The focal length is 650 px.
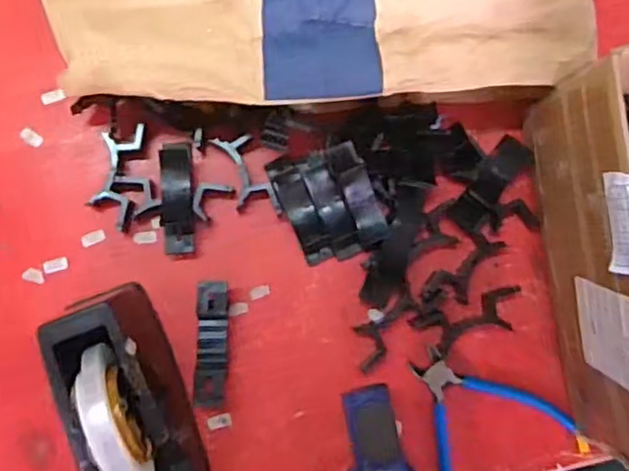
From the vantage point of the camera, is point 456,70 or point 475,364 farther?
point 475,364

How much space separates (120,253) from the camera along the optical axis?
1.968 ft

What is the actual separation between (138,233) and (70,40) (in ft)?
0.587

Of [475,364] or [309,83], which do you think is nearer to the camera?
[309,83]

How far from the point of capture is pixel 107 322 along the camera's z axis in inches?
19.78

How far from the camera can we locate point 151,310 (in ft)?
1.941

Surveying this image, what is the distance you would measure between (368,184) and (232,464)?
0.883 ft

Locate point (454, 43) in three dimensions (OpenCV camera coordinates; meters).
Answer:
(0.115, -0.157, 0.515)

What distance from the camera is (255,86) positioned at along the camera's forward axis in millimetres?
507

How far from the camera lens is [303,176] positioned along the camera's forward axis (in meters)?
0.575

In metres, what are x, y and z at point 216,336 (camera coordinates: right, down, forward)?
(-0.082, 0.083, 0.570)

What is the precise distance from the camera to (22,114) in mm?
593

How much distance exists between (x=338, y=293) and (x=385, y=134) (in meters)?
0.149

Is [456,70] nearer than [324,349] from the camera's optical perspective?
Yes

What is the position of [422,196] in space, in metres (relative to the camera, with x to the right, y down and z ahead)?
(0.097, -0.036, 0.583)

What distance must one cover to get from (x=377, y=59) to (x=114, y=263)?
0.298 metres

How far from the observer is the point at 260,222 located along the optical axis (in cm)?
59.6

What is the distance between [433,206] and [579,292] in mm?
139

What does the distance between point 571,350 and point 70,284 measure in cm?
44.4

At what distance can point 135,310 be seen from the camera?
0.566m

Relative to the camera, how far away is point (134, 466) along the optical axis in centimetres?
48.5
